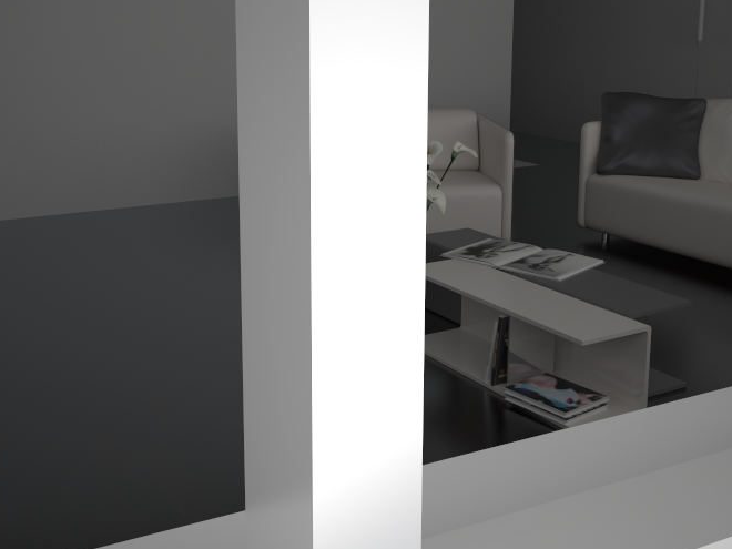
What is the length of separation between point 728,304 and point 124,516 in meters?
2.95

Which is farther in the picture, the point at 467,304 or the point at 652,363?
the point at 467,304

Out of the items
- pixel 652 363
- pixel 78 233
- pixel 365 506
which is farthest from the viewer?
pixel 78 233

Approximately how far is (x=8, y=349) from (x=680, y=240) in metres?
3.26

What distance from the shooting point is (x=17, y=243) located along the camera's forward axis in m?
5.42

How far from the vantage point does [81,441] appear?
307cm

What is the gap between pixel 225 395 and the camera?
343 centimetres

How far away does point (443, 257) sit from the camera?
13.8 ft

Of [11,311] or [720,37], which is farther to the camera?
[720,37]

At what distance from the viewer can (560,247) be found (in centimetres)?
543

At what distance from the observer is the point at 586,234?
5.72m

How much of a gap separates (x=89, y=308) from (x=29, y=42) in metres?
2.29

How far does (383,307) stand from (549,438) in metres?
0.59

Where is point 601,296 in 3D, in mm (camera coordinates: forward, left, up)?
(3518, -827, -73)

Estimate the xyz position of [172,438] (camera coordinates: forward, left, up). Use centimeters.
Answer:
(310, 61, -51)

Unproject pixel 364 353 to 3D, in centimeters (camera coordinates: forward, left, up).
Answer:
(61, 0, -5)

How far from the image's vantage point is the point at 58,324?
4.12 meters

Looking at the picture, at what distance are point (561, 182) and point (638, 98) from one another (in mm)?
1835

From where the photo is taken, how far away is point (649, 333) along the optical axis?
127 inches

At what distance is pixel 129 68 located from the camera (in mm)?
6121

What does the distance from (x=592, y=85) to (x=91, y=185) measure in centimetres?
481

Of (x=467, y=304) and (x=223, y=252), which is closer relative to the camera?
(x=467, y=304)

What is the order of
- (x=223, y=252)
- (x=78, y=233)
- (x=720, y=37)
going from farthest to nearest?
(x=720, y=37) > (x=78, y=233) > (x=223, y=252)
